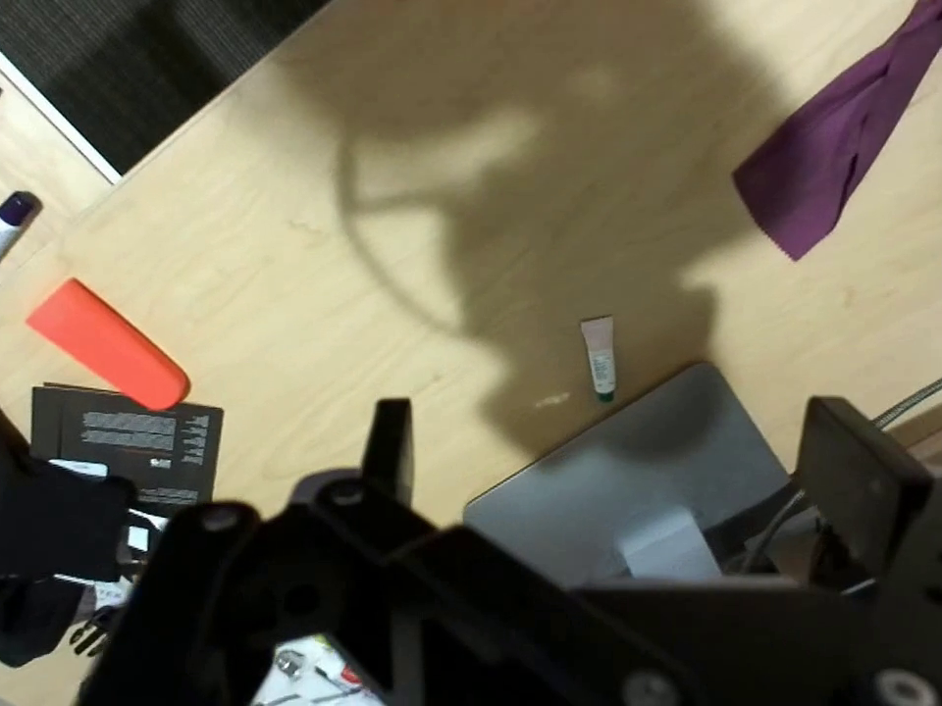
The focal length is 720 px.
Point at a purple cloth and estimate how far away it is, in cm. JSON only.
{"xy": [824, 158], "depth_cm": 47.6}
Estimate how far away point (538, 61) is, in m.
0.43
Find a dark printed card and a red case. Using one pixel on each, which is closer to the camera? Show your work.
Dark printed card: at (138, 436), depth ≈ 53.2 cm
Red case: at (110, 343), depth ≈ 48.1 cm
Compare the depths: 48.1 < 53.2
Answer: red case
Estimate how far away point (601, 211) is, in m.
0.49
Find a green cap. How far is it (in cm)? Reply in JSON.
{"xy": [605, 396], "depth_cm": 56.1}
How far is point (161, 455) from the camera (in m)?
0.54
